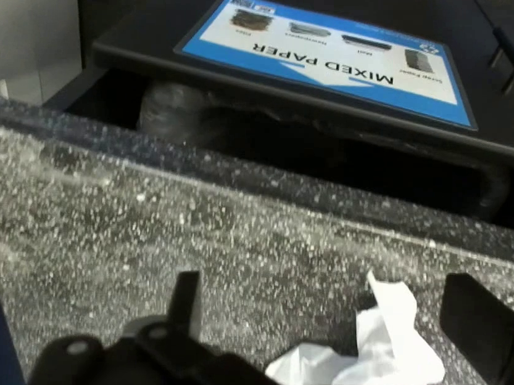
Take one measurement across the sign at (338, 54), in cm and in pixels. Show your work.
True span ~ 28.3 cm
Edges: (205, 20), (460, 86)
Apparent span = sqrt((460 - 205)**2 + (86 - 20)**2) = 263 px
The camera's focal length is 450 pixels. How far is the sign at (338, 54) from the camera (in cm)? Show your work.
Depth = focal length * true span / apparent span = 450 * 28.3 / 263 = 48.4 cm
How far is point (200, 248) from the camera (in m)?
0.31
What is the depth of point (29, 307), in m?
0.40
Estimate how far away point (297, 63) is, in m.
0.46
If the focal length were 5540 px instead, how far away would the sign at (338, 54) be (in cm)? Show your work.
Depth = focal length * true span / apparent span = 5540 * 28.3 / 263 = 596.1 cm
